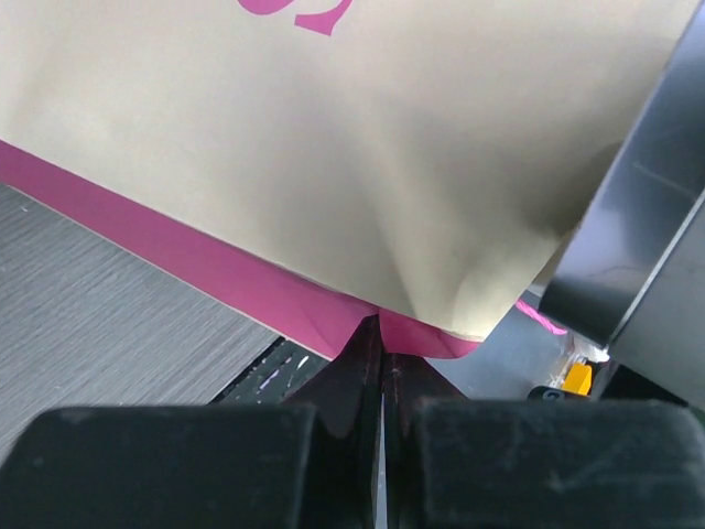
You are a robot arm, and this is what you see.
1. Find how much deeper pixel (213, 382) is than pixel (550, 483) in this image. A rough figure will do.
326mm
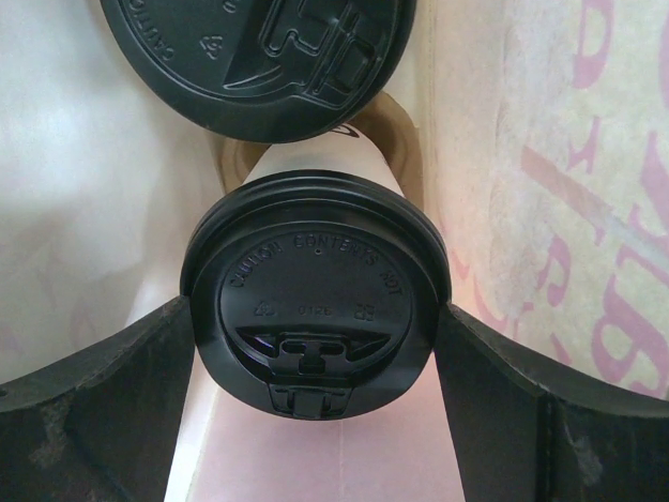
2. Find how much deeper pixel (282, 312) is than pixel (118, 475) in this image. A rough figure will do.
47mm
